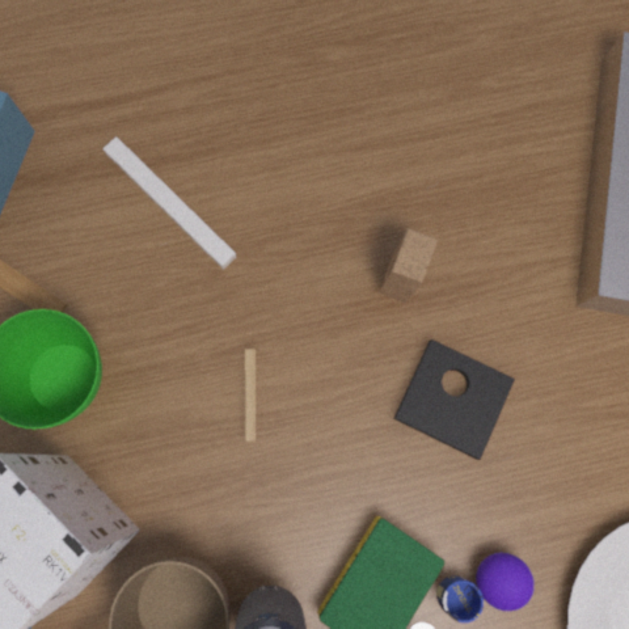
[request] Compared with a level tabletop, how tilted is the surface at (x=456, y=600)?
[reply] 0 deg
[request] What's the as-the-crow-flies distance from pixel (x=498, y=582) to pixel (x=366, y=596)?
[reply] 10.0 centimeters
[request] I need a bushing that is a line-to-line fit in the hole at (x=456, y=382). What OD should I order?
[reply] 2.3 centimeters
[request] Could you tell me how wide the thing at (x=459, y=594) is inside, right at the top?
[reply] 2.7 centimeters
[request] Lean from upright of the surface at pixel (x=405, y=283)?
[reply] 1 deg
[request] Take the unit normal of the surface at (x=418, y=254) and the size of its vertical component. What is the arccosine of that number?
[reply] 0 deg
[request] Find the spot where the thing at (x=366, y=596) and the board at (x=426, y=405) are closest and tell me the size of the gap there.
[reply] 7.7 centimeters
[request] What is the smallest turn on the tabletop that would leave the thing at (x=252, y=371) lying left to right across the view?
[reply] 89 deg
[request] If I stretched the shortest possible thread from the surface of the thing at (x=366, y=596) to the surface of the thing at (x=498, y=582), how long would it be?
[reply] 2.8 centimeters
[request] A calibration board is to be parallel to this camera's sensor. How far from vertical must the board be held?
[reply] 78 deg
